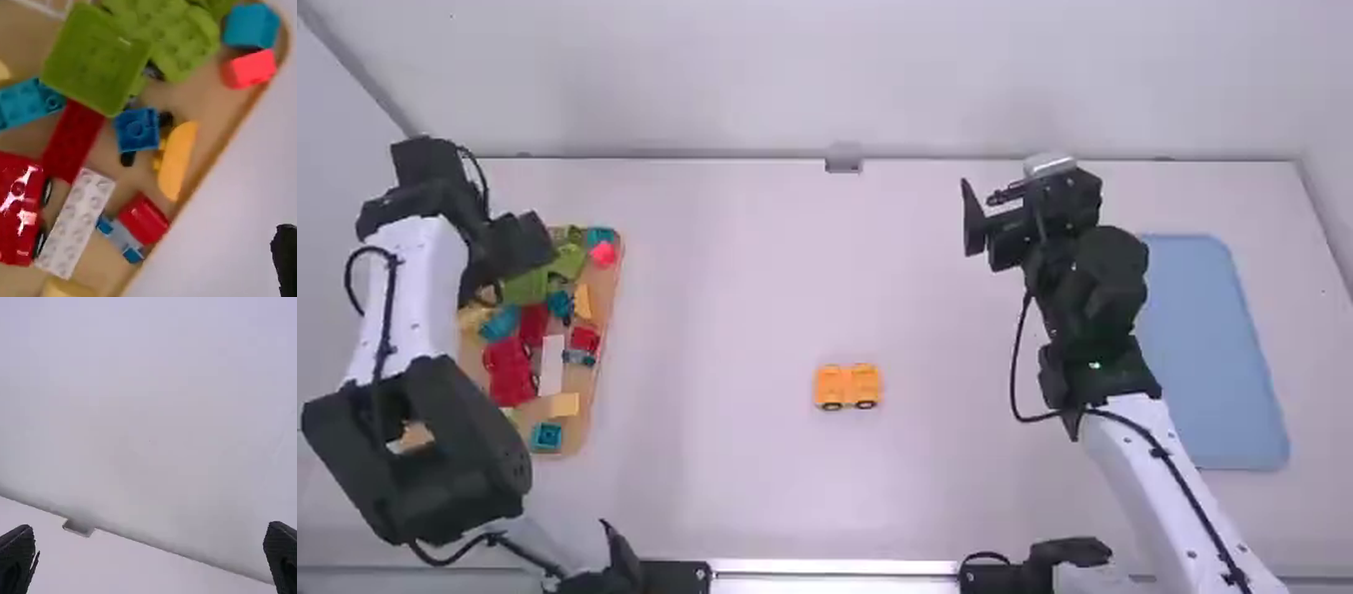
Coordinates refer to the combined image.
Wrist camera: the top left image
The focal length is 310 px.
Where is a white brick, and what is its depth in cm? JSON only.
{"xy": [75, 223], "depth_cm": 26.1}
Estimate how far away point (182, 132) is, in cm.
23.8
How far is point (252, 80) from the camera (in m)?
0.239
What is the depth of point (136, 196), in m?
0.270
